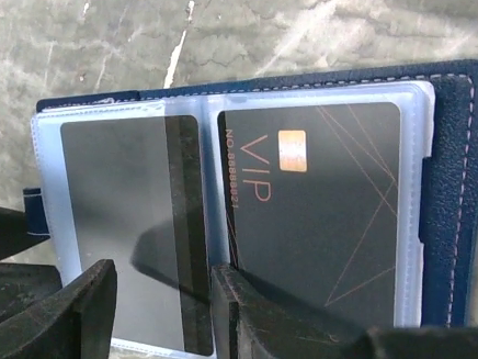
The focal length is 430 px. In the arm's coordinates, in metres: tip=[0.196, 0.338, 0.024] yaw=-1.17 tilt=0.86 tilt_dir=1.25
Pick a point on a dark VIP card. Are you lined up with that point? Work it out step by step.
Dark VIP card: at (311, 171)
Where the gripper would land if lowered vertically: (174, 264)
Gap right in the picture: about 0.043 m
Gap up in the picture: about 0.040 m
Picture right, in the arm's axes = (cos(yaw), sin(yaw)) = (cos(-1.17), sin(-1.17)) = (0.390, -0.921)
Picture up, in the arm's axes = (-sin(yaw), cos(yaw)) = (0.921, 0.390)
Move = gap right * picture right + gap up * picture up = 0.043 * (0.390, -0.921) + 0.040 * (0.921, 0.390) = (0.054, -0.024) m
Goal = tip + move = (0.196, 0.338) + (0.054, -0.024) = (0.250, 0.314) m
Length of the move = sqrt(0.054^2 + (-0.024)^2) = 0.059 m
Lined up (within 0.02 m)? 0.059 >= 0.02, so no
